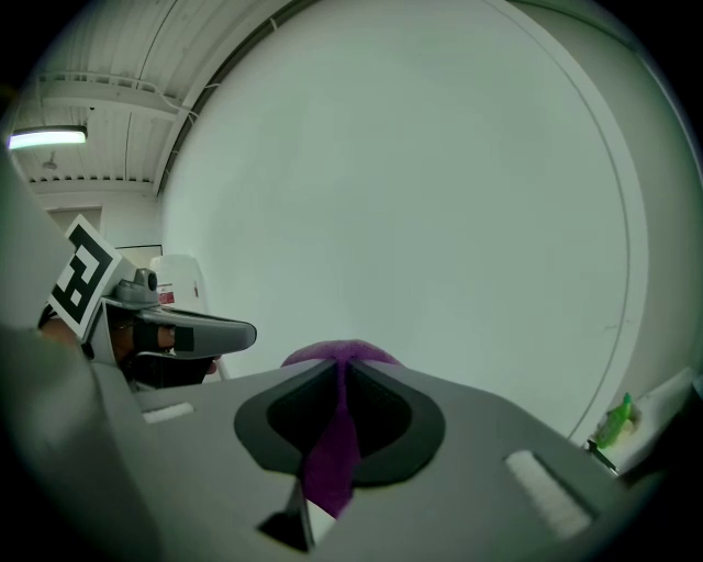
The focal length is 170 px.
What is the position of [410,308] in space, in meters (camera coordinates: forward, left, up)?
(0.286, -0.104, -0.055)

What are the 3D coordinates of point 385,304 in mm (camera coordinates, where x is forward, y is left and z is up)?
(306, -61, -49)

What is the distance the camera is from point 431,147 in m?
0.233

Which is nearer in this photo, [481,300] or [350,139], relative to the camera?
[481,300]

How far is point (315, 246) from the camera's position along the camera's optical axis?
35.8cm

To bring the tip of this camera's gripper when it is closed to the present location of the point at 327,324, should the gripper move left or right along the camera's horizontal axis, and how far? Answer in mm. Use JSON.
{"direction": "left", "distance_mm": 49}

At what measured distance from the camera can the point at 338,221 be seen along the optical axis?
1.074 ft

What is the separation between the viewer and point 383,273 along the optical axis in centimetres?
30.0

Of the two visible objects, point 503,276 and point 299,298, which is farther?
point 299,298

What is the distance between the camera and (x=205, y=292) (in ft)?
2.371

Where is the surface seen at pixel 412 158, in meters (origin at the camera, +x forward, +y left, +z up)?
(0.251, -0.108, 0.216)

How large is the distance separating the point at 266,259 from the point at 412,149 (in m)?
0.440

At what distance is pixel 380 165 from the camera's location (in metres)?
0.277

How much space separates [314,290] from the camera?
0.375 meters

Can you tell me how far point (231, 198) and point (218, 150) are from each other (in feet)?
1.277

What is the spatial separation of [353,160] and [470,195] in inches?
9.12

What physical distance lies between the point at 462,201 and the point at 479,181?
0.047 metres

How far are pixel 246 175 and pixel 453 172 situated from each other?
0.596 m

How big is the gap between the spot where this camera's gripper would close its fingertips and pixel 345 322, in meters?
0.245

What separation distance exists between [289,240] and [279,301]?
0.169 m

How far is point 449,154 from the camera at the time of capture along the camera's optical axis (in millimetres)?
222

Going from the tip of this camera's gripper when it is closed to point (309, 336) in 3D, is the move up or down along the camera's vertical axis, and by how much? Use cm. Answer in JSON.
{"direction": "down", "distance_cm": 9.4}

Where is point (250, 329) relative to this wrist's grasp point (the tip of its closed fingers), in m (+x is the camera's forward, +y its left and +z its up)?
(0.039, 0.093, 0.002)

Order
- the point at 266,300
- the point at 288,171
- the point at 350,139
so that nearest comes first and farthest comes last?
the point at 350,139
the point at 288,171
the point at 266,300

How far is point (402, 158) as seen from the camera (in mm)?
258

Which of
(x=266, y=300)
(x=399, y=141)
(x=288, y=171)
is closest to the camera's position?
(x=399, y=141)

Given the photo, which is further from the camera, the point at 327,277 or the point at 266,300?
the point at 266,300
